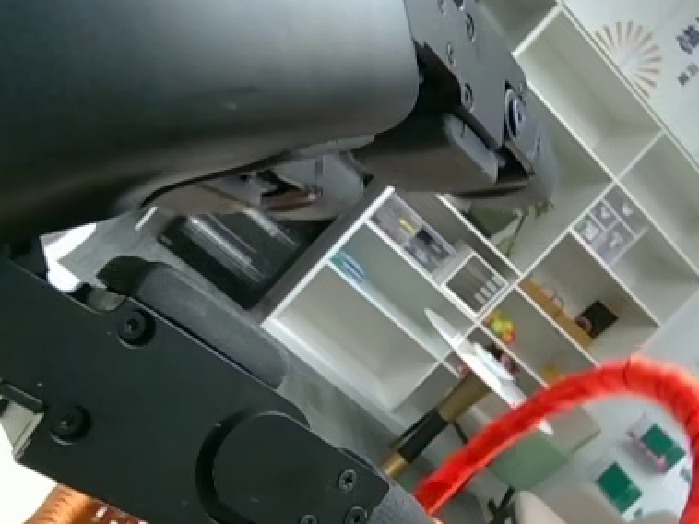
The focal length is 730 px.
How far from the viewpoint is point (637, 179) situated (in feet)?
11.727

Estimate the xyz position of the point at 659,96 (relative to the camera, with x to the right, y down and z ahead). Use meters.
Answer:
(1.417, -0.755, 3.295)

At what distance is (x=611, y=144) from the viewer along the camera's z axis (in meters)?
3.522

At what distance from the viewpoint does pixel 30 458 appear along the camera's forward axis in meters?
0.083

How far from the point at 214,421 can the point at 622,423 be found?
3652 millimetres

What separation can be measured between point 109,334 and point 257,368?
2.3 cm

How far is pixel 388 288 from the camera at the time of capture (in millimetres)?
3633

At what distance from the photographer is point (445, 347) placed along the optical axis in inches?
139.49

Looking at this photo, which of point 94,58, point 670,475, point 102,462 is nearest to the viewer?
point 94,58

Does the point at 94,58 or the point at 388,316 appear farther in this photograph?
the point at 388,316

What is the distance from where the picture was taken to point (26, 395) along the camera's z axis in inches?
3.29

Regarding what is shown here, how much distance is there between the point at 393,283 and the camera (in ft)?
11.900

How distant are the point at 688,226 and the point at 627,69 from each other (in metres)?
0.941

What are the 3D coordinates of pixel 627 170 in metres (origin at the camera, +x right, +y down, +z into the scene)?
(1.322, -0.433, 3.412)

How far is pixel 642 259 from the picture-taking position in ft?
12.076

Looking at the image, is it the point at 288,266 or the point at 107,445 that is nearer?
the point at 107,445

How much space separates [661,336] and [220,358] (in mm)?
3823

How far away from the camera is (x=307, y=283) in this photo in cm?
344.7

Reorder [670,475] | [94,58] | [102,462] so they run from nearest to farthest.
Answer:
[94,58] < [102,462] < [670,475]

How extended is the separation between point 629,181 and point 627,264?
0.431 metres

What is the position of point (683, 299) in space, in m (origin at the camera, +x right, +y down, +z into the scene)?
(1.693, 0.190, 3.579)

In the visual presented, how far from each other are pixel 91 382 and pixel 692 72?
3678 mm

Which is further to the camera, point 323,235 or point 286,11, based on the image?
point 323,235
